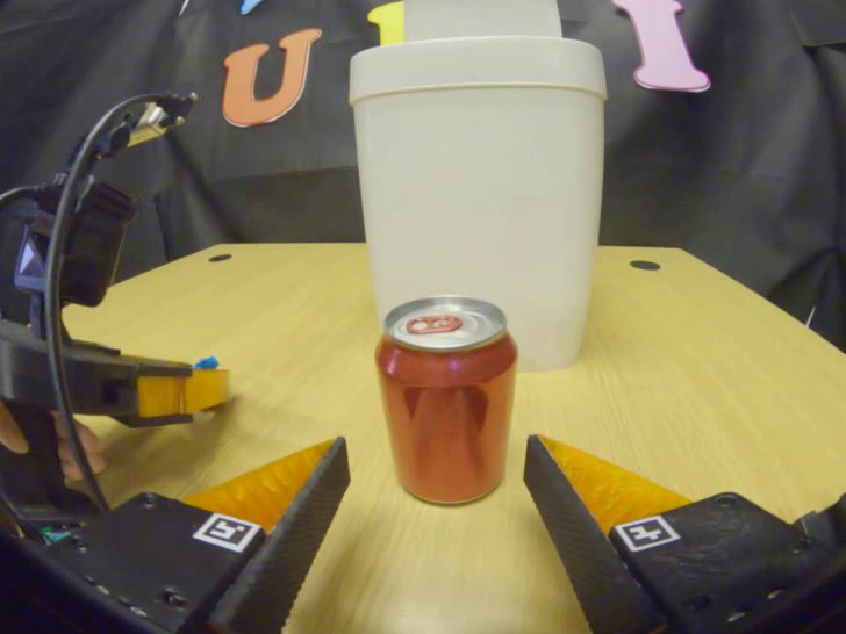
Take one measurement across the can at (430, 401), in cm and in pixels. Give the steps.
Actual size ≈ 6.0 cm
Edge pixels: (382, 401), (513, 401)
Size in the image = 513 - 382 = 131 px
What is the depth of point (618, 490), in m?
0.094
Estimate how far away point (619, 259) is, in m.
0.619
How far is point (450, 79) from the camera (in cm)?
22.9
